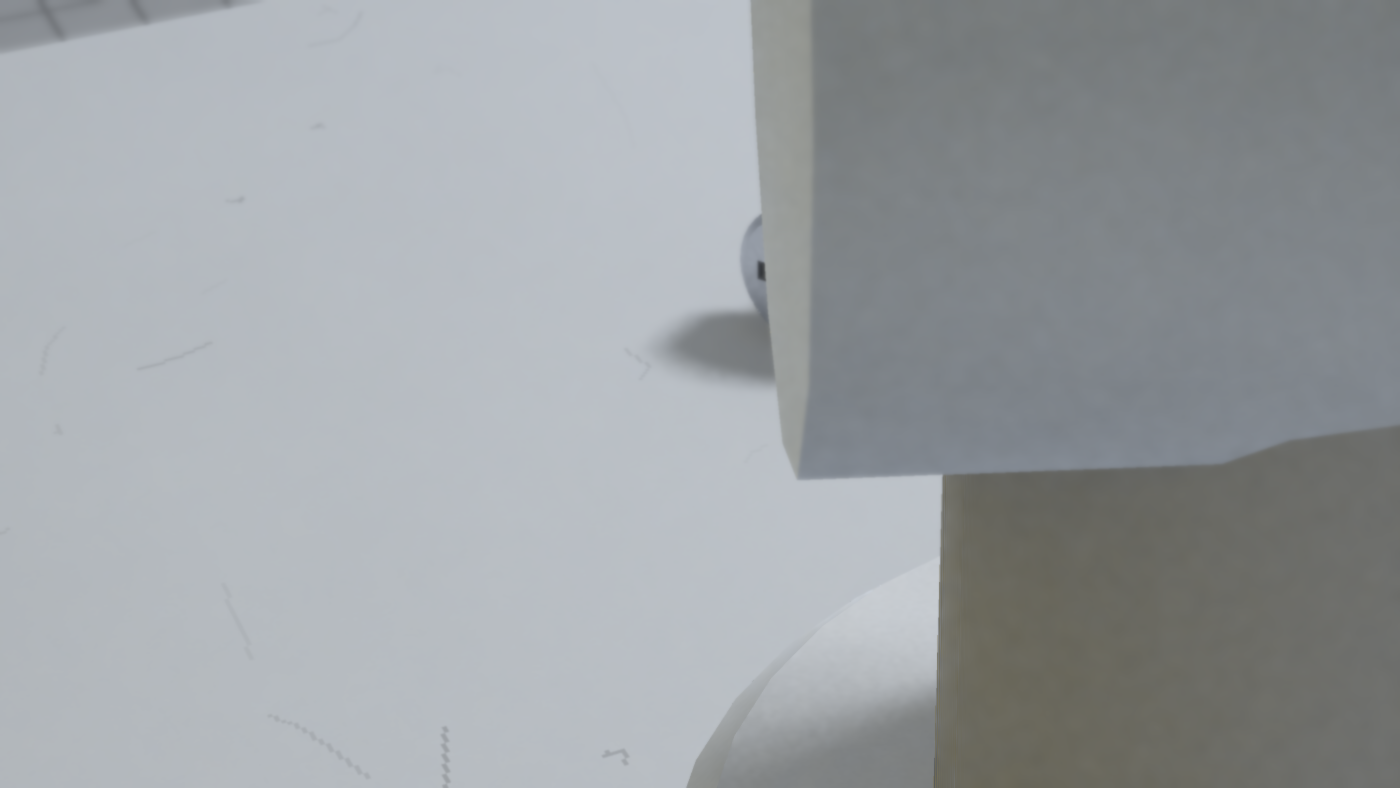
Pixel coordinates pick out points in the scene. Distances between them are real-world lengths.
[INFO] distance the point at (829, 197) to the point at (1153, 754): 7 centimetres
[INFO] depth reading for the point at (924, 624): 30 centimetres
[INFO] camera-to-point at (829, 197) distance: 18 centimetres
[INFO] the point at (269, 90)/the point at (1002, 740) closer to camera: The point at (1002, 740)
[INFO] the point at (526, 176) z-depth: 45 centimetres
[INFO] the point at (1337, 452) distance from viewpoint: 21 centimetres
